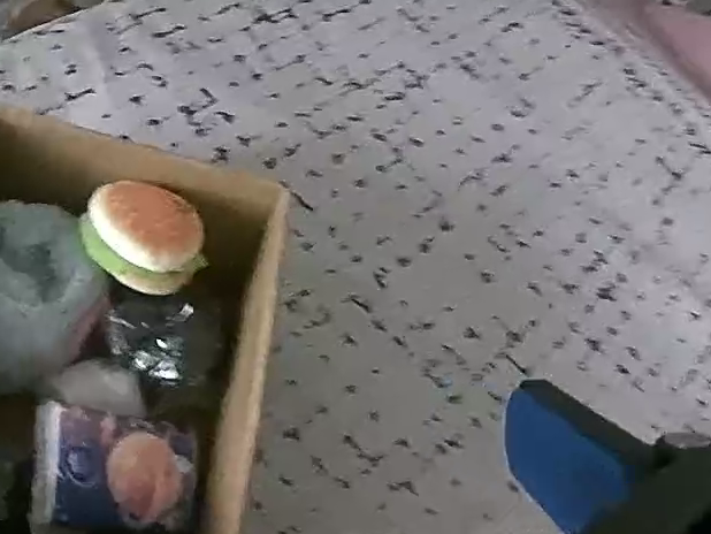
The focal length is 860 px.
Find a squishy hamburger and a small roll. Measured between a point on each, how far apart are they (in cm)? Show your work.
Squishy hamburger: pixel (145, 239), depth: about 35.8 cm
Small roll: pixel (116, 470), depth: about 33.1 cm
Gap in the image plane: about 9.3 cm
Depth gap = 35.8 - 33.1 = 2.7 cm
Straight-line distance = sqrt(gap in the image plane^2 + depth gap^2) = sqrt(9.3^2 + 2.7^2) = 9.7 cm
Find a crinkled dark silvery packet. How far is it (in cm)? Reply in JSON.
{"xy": [166, 343], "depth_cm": 36.6}
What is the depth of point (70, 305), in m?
0.352
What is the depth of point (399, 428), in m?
0.422
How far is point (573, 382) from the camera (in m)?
0.458
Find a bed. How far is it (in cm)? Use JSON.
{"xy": [528, 130], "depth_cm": 58.5}
